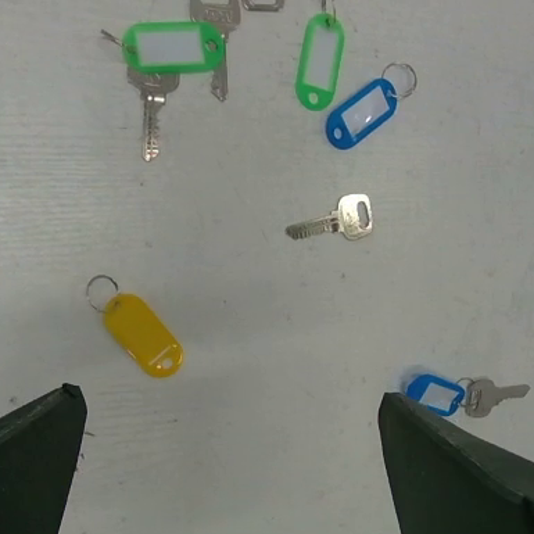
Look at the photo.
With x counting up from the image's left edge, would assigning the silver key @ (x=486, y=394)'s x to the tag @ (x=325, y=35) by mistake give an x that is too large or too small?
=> too large
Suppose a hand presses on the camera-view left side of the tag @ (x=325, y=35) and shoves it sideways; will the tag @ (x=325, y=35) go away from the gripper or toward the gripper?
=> away from the gripper
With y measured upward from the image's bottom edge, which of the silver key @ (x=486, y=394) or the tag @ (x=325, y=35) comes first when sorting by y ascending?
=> the silver key
